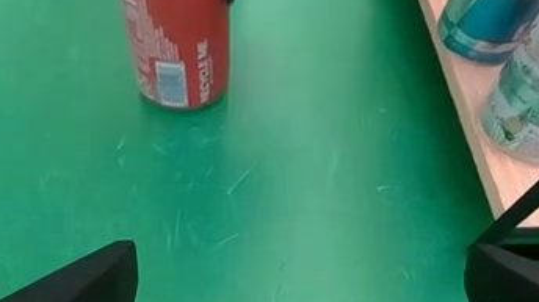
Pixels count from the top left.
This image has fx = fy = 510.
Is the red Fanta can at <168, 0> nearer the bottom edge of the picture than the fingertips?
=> No.
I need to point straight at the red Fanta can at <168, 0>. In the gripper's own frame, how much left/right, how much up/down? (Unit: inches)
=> Shift 2.2in left and 1.9in up.
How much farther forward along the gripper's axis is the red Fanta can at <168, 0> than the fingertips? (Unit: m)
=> That'd be 0.187m.
